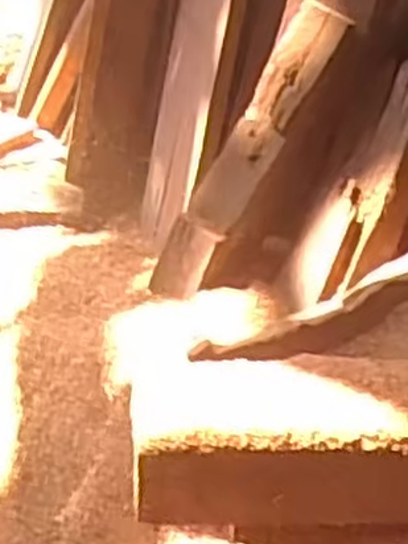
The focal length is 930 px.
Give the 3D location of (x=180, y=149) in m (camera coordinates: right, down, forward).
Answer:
(-0.038, -0.192, 1.459)

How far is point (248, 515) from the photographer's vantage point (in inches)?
28.06

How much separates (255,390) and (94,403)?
421mm

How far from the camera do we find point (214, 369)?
2.578ft

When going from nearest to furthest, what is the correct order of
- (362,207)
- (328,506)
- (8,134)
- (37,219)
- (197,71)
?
(328,506), (362,207), (197,71), (37,219), (8,134)

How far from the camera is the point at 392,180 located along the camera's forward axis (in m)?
1.117

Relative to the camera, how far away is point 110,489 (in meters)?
1.008

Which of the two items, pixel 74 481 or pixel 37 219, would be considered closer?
pixel 74 481

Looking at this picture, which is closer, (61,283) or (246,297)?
(246,297)

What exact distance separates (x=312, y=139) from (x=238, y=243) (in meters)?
0.162

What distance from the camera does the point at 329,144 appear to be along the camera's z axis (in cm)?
118.7

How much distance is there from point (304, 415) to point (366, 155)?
565 millimetres

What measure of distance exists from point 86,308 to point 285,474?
0.666 metres

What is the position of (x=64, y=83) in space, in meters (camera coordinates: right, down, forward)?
(-0.273, -0.368, 1.798)

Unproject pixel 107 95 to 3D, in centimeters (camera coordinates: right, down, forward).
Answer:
(-17.1, -31.2, 163.2)

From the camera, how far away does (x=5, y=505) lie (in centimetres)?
114.3

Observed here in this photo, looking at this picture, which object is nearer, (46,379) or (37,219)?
(46,379)

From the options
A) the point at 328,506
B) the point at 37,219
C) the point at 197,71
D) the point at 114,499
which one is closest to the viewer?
the point at 328,506

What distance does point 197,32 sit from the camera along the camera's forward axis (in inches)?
54.03

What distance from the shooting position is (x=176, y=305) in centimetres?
119.1

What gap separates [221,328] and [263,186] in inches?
7.35

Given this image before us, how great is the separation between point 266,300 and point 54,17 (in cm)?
79.1

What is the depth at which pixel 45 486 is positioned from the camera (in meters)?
1.121
